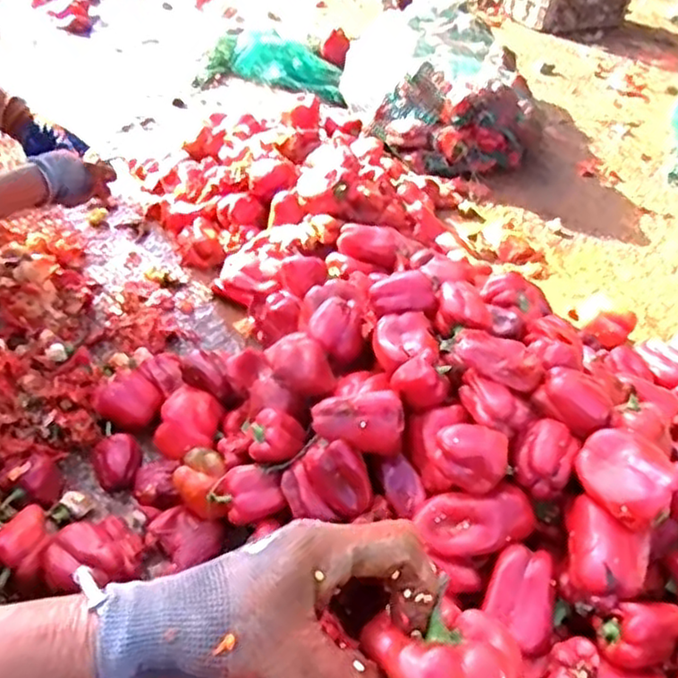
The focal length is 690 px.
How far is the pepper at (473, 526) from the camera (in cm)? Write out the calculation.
Edge pixels: (418, 532), (534, 514)
Physical size: about 11.3 cm
Apparent size = sqrt((534 - 418)^2 + (532 - 514)^2) = 117 px
Depth = focal length * physical size / apparent size = 690 * 11.3 / 117 = 66.6 cm
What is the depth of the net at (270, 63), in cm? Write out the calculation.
Edge pixels: (209, 53), (341, 73)
Physical size: about 25.2 cm
Apparent size = sqrt((341 - 209)^2 + (73 - 53)^2) = 134 px
Depth = focal length * physical size / apparent size = 690 * 25.2 / 134 = 129.8 cm
